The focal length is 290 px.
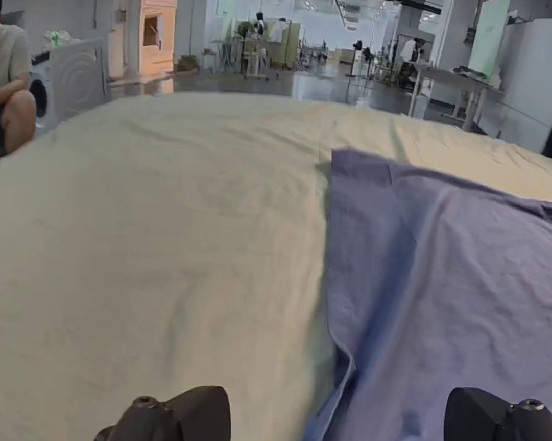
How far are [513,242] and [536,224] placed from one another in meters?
0.137

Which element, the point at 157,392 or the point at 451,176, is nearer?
the point at 157,392

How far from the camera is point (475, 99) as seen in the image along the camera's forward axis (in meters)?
3.139

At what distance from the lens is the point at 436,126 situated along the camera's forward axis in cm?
88.6

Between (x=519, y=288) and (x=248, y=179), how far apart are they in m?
0.376

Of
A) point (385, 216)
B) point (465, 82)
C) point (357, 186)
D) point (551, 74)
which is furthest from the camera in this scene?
point (465, 82)

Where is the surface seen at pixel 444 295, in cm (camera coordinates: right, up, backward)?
(15.3, -6.7, -22.9)

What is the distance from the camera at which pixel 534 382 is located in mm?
145

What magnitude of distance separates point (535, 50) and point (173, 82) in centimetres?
558.0

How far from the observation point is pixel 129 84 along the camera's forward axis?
514.5 centimetres

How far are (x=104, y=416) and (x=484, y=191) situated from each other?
608mm

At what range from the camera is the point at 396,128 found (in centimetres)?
75.3

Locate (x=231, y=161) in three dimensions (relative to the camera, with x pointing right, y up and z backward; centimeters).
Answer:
(-7.3, 9.5, -46.6)

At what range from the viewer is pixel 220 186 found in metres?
0.395

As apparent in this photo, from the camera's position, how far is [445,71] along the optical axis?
8.221 feet

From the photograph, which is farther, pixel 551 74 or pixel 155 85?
pixel 155 85

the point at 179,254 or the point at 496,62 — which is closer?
the point at 179,254

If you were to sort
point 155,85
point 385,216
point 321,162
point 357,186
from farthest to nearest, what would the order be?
point 155,85 → point 321,162 → point 357,186 → point 385,216

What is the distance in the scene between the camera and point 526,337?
183mm

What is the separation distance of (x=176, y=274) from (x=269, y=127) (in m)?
0.469

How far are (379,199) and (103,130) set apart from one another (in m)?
0.702

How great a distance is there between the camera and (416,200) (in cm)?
36.9

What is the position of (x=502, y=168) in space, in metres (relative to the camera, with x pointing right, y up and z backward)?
(0.581, 0.160, -0.600)
